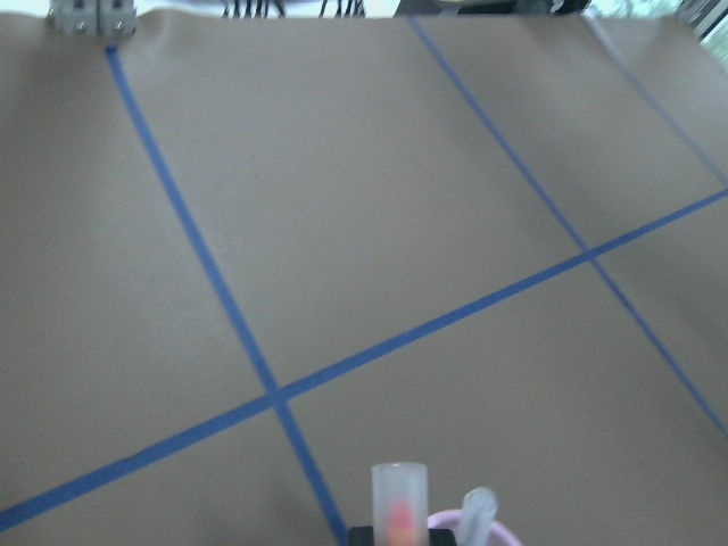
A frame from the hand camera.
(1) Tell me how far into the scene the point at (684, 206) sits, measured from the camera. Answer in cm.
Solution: 64.6
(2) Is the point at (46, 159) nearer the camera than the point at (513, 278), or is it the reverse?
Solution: point at (46, 159)
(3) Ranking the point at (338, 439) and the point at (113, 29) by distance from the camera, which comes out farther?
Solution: point at (113, 29)
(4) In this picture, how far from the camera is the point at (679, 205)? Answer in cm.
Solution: 64.4
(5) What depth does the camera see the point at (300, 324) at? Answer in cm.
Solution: 40.8
